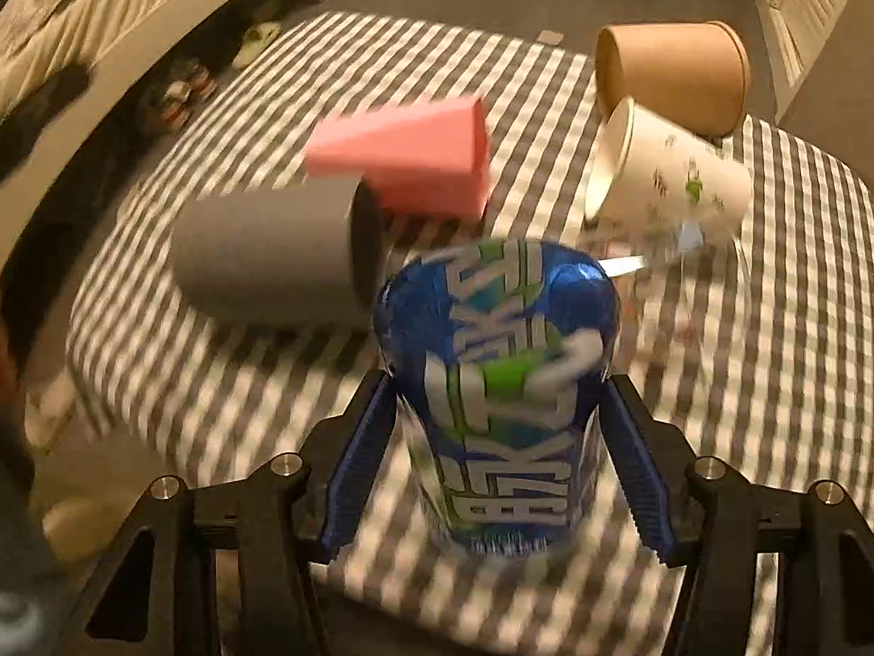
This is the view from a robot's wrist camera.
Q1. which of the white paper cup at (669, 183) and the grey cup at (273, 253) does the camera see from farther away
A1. The white paper cup lies farther out.

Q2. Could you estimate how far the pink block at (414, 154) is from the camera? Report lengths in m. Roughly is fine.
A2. Roughly 0.21 m from the viewpoint.

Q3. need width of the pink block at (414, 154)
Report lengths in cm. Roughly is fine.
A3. Something like 6 cm.

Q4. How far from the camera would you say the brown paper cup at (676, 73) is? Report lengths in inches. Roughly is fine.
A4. Roughly 9 in from the viewpoint.

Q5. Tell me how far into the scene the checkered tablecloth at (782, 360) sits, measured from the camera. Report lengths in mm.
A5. The checkered tablecloth at (782, 360) sits about 214 mm away.

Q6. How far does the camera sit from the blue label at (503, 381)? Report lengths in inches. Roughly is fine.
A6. Its depth is about 4 in.

